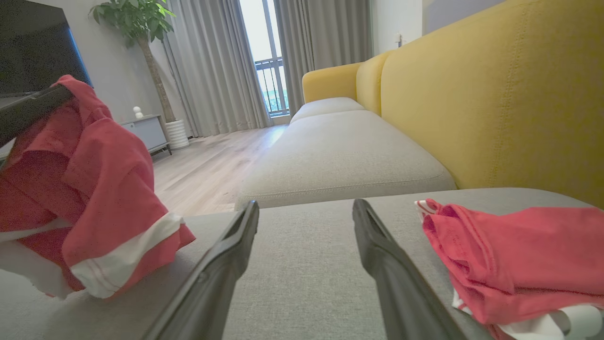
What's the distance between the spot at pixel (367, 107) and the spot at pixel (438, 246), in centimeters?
174.2 cm
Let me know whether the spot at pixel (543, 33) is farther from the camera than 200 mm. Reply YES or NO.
YES
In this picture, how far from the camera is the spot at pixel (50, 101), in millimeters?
172 mm
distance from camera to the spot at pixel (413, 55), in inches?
33.5 in
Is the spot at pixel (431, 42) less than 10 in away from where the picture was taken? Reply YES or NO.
NO
